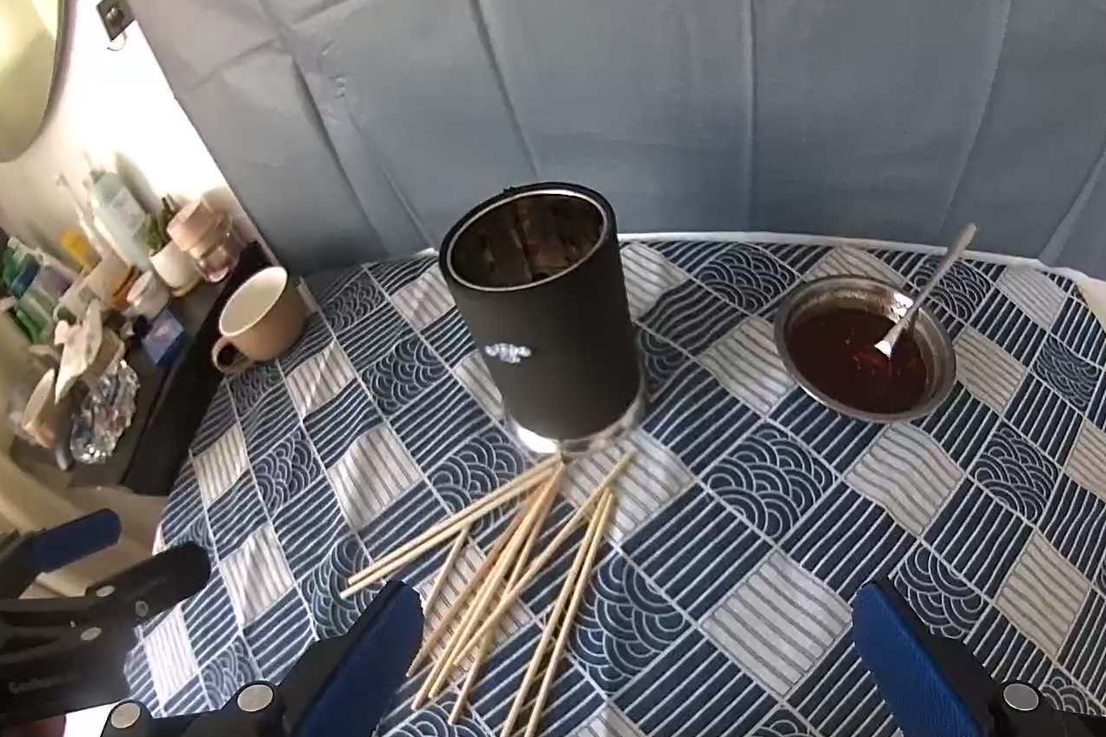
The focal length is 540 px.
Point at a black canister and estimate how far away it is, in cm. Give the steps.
Pixel: (533, 266)
Opposite edges: (477, 344), (623, 284)
Size in pixels = √((623 − 477)² + (344 − 284)²) = 158 px
Physical size ≈ 9.5 cm
Distance from the camera = focal length × physical size / size in pixels = 540 × 9.5 / 158 = 32.5 cm
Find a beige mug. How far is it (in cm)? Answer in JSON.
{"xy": [263, 317], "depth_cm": 44.5}
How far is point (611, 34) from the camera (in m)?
0.33
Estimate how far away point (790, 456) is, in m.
0.38
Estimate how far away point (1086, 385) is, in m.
0.37
